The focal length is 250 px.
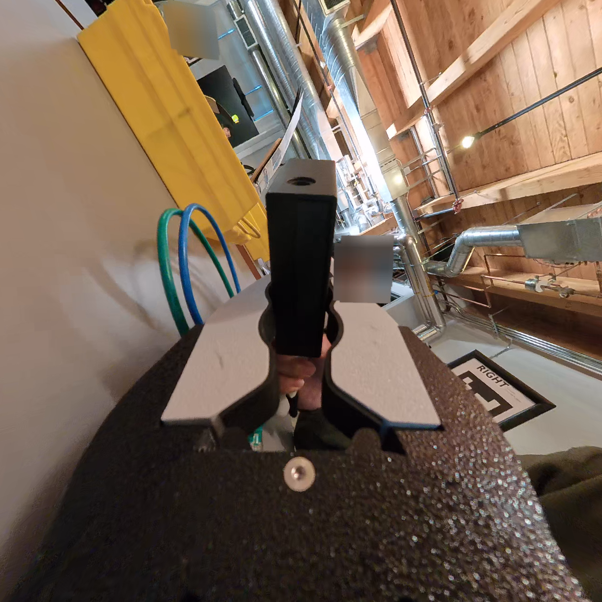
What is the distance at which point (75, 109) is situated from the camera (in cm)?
20.6

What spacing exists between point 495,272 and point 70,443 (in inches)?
177.61

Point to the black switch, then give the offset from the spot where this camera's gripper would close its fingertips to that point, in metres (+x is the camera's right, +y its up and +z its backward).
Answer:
(299, 254), offset (0.000, 0.008, 0.043)

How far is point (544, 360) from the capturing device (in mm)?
2847

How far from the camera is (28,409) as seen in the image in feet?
0.25

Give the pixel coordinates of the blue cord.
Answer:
[183,260]

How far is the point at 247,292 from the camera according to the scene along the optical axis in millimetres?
111

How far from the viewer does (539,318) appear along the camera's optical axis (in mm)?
3326

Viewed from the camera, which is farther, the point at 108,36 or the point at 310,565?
the point at 108,36

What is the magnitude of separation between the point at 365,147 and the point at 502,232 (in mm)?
2197

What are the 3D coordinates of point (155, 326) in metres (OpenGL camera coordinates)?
(-0.091, -0.016, -0.157)

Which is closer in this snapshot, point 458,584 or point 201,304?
point 458,584

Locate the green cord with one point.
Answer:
[163,260]

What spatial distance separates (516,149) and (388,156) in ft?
4.62

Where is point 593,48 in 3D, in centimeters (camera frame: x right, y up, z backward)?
(206.6, 178.4, -178.7)

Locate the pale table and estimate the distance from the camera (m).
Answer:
(65,228), 0.129 m

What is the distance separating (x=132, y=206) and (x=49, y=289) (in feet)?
0.45

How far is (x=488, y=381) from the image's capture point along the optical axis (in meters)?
0.73

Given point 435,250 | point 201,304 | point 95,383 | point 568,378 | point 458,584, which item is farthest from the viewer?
point 435,250

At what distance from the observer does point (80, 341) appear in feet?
0.34

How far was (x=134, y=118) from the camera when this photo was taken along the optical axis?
1.053 feet

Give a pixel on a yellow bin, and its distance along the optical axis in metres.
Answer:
(156,107), 0.318 metres

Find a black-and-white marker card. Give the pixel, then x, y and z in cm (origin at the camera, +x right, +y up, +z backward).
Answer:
[488,394], at (52.3, -26.0, -70.4)
